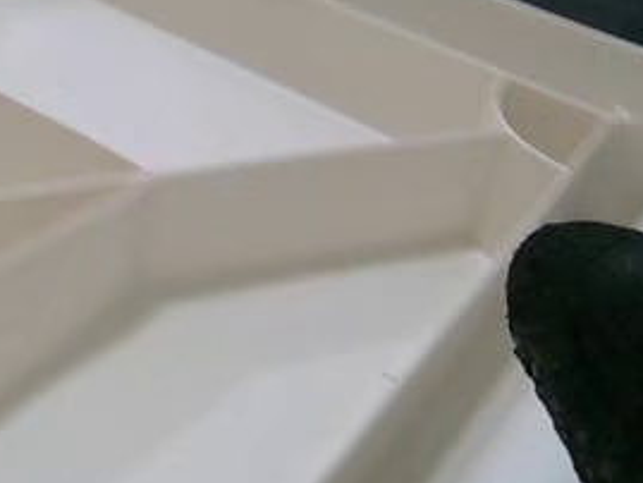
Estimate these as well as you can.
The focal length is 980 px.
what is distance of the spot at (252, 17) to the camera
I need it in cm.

Approximately 29.7 centimeters

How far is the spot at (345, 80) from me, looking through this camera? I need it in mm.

Approximately 288 millimeters

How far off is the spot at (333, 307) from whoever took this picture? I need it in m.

Approximately 0.213 meters

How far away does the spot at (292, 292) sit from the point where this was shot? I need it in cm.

Approximately 21.4 centimeters

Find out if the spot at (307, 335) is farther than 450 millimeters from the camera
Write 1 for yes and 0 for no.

0

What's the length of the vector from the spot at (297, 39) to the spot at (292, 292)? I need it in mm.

Approximately 108 millimeters

